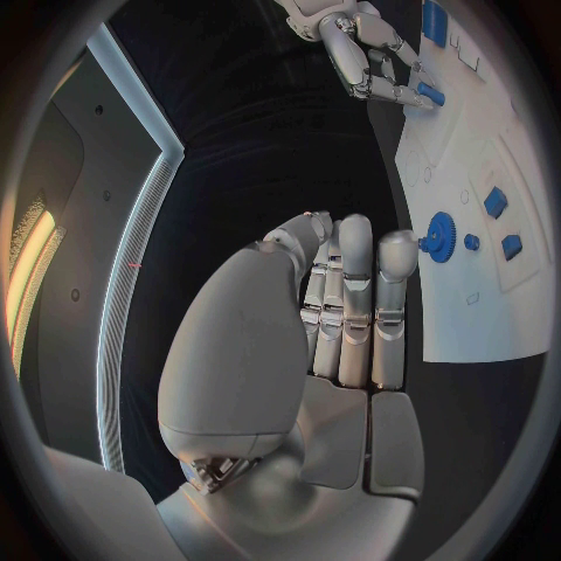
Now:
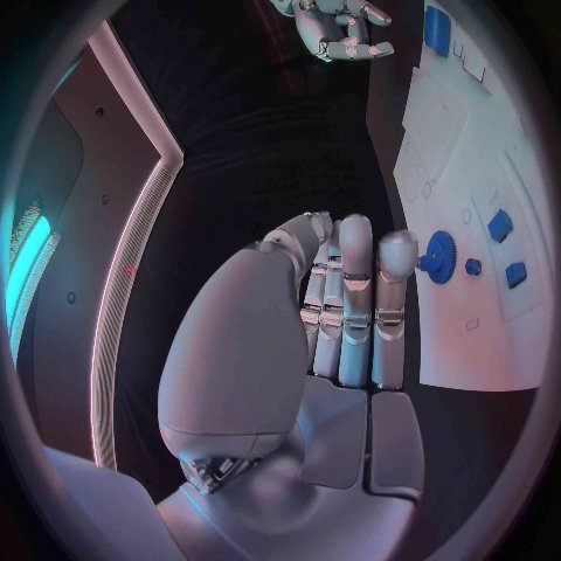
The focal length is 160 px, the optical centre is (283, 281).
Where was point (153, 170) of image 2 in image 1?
[154, 164]
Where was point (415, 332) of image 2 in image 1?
[418, 312]
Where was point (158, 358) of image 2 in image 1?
[164, 350]
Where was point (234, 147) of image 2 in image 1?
[235, 139]
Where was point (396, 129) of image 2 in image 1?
[397, 117]
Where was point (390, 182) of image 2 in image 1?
[392, 169]
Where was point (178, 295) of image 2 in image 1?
[182, 287]
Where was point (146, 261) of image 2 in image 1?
[150, 255]
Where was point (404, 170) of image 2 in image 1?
[405, 156]
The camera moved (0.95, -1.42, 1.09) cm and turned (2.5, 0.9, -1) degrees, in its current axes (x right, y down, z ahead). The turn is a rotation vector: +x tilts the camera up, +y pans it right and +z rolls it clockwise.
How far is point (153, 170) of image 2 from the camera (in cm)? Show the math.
In image 1: (154, 164)
Lens distortion: too large to triangulate
Depth: about 123.8 cm
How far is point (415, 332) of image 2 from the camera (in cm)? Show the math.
In image 1: (418, 312)
Lens distortion: too large to triangulate
Depth: about 24.2 cm
